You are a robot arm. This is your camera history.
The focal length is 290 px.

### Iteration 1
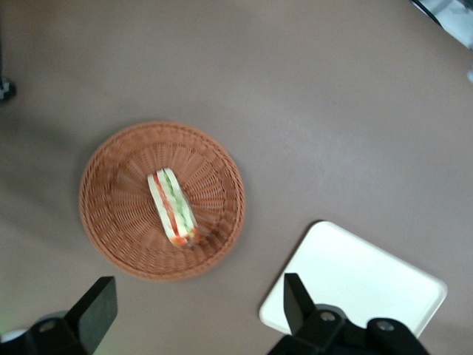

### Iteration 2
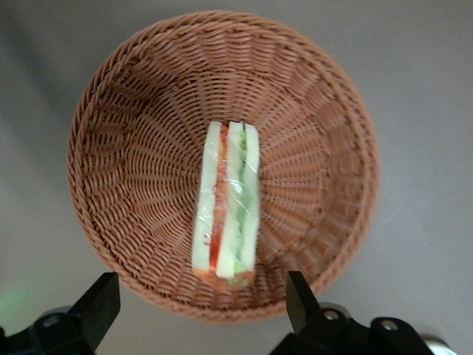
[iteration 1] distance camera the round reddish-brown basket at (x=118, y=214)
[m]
0.55 m

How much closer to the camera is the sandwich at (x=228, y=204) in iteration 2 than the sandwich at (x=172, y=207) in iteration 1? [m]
0.25 m

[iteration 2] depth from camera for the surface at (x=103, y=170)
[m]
0.30 m

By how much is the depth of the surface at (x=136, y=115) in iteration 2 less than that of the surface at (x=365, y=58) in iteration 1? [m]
0.25 m

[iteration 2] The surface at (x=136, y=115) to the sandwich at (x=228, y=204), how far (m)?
0.15 m

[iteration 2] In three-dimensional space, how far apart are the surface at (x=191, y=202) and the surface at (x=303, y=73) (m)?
0.17 m

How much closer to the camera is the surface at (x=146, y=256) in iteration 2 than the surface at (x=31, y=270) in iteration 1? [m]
0.25 m

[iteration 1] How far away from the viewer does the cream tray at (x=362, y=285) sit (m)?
0.64 m

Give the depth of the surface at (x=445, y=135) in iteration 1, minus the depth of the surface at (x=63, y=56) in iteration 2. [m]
0.28 m

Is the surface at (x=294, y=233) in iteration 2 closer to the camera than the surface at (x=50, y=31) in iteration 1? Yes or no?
yes

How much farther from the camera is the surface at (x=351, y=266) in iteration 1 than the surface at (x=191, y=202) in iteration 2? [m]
0.31 m

